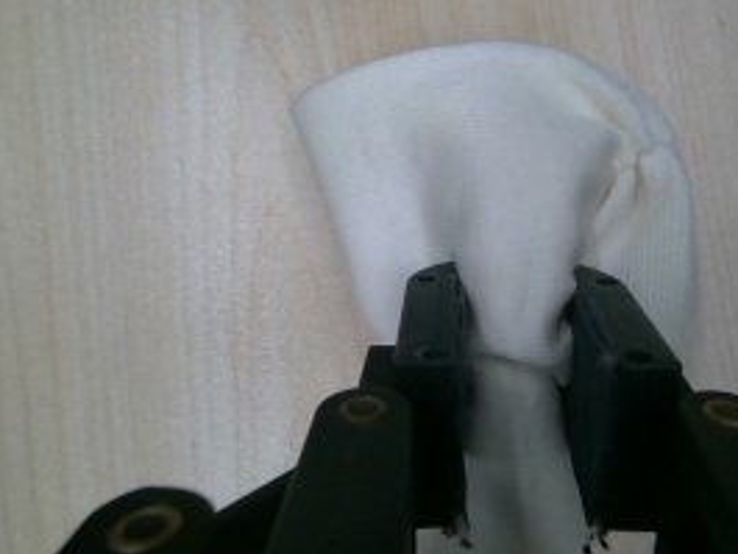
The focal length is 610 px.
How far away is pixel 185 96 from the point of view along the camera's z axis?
136 millimetres

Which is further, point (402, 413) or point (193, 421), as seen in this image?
point (193, 421)

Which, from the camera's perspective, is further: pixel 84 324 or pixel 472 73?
pixel 84 324

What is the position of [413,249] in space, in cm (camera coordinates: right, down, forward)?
(0.7, -0.4, 9.0)

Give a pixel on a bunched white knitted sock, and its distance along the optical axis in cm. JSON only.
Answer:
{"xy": [502, 171], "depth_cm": 8.0}

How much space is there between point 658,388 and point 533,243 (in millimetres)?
25

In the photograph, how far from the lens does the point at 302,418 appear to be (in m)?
0.128

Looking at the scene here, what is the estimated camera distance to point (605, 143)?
3.23 inches

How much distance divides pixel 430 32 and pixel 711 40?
0.061 metres

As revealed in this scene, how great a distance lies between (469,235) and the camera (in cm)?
8.4

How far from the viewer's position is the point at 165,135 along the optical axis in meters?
0.136

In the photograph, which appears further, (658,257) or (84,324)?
(84,324)

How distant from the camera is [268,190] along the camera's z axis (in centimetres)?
13.2

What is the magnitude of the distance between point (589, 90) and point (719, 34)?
65mm

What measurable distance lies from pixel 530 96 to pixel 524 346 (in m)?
0.035

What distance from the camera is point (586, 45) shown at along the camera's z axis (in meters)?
0.125

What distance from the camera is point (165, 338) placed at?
13.3cm

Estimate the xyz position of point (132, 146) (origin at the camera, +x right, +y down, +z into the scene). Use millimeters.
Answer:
(-50, -28, 137)
